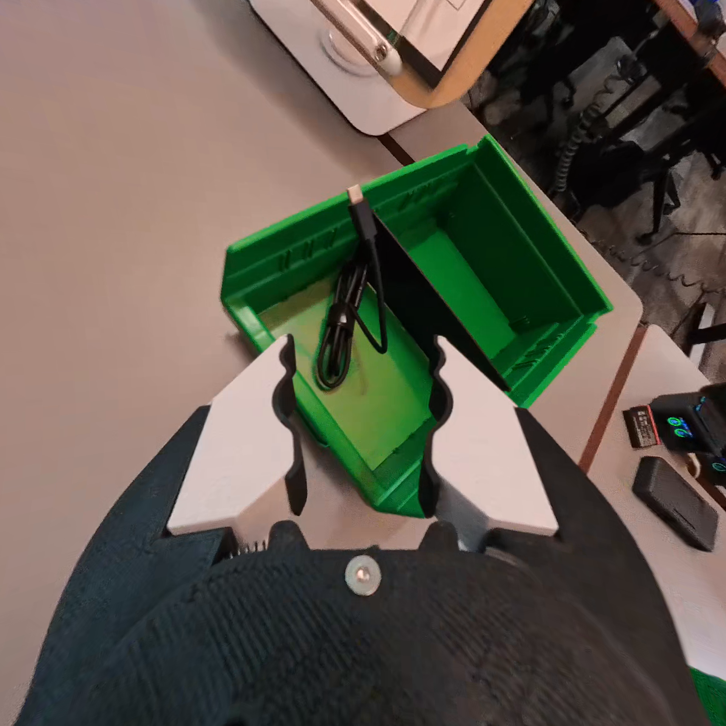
- estimated depth of the surface at (421, 407): 32 cm
- the surface at (173, 38) observed depth: 32 cm
- nearer to lens (the surface at (499, 242) / the surface at (185, 224)): the surface at (185, 224)
- range the surface at (421, 407) to the surface at (499, 242): 20 cm
- the surface at (232, 144) vs the surface at (537, 512) nearer: the surface at (537, 512)
- the surface at (185, 519) range from camera: 6 cm
